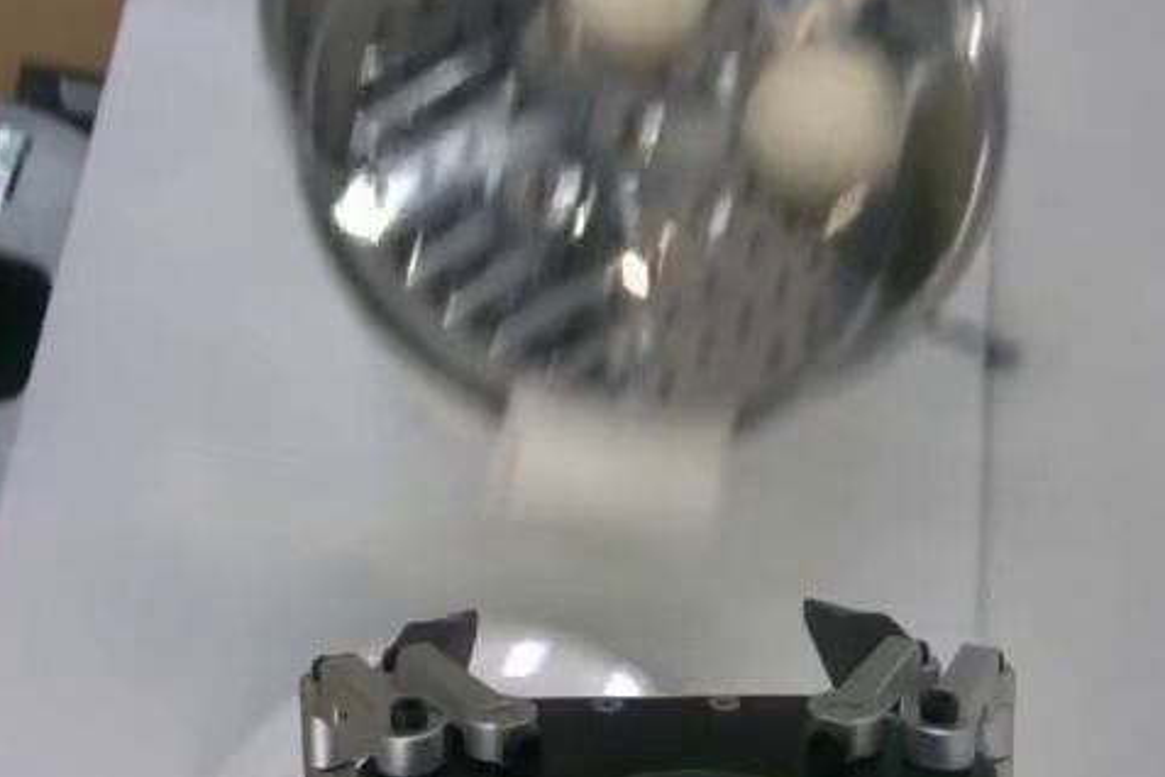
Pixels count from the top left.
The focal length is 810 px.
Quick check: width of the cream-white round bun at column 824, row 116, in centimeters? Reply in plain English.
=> The cream-white round bun at column 824, row 116 has a width of 7.0 centimeters.
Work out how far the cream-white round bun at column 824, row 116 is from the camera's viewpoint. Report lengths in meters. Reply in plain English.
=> From where the picture was taken, the cream-white round bun at column 824, row 116 is about 0.364 meters away.
